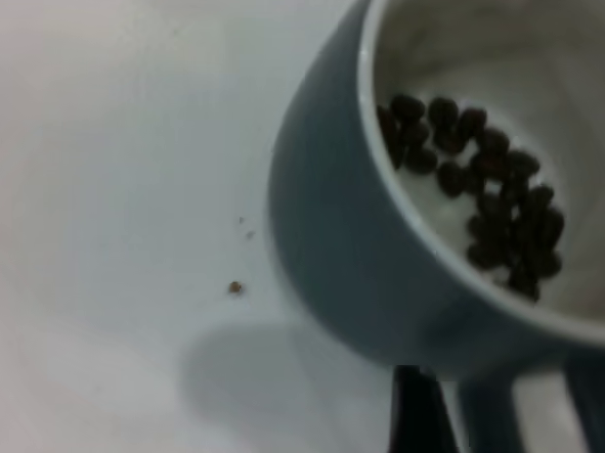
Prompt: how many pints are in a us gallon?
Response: there are 8 pints in a us gallon.

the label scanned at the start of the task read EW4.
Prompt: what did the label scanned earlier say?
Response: the label read EW4.

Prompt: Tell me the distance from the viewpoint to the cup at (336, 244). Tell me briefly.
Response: The depth is 12.6 cm.

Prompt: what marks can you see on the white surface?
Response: a few tiny dark brown specks

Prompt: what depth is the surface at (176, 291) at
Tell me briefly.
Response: It's 17.4 cm away.

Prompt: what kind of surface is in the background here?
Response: it's a plain, smooth white surface.

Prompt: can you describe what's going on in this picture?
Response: a grey-blue cup with a pale inside is tilted over a white surface, with a bunch of small dark brown bean-like pieces inside it. a few tiny dark specks are on the surface next to it, and dark gripper parts show at the bottom edge. the picture is a bit blurry.

